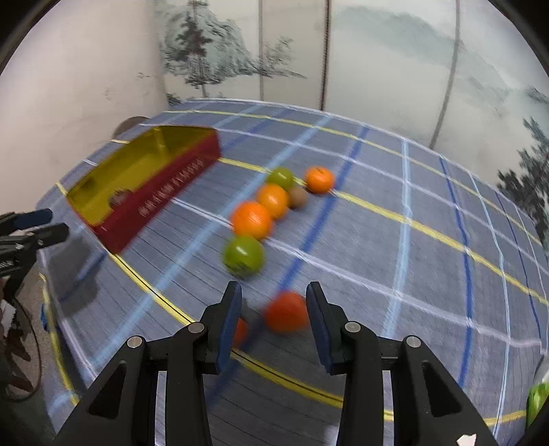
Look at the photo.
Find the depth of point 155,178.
The camera is separated from point 155,178 by 9 inches.
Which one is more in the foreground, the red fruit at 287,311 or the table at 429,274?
The red fruit at 287,311 and the table at 429,274 differ in depth, and the closer of them is the red fruit.
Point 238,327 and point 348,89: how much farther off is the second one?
Behind point 238,327, at a greater camera distance, sits point 348,89, by 21 inches.
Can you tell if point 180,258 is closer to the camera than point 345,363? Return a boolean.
False
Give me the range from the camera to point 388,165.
As far as I can tell, point 388,165 is 13 inches from the camera.
